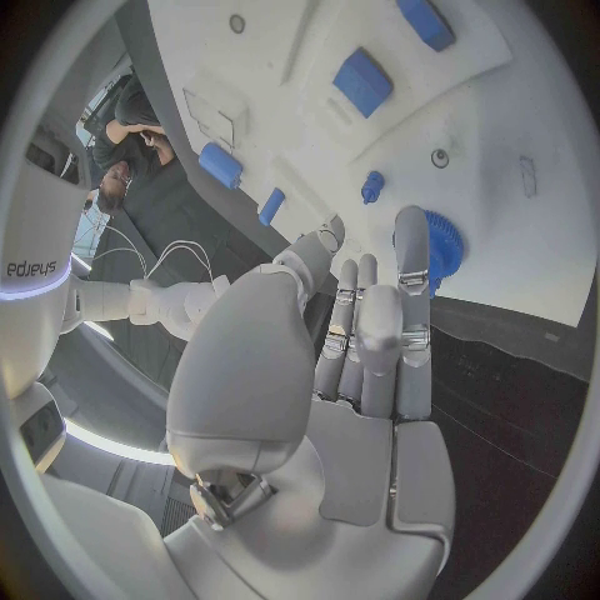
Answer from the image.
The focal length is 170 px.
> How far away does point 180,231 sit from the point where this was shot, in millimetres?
1056
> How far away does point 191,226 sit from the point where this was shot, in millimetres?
1094
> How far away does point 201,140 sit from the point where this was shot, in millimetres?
198
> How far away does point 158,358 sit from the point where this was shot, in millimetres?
1028
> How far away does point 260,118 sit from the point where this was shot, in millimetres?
115
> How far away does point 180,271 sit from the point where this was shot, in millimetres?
1036
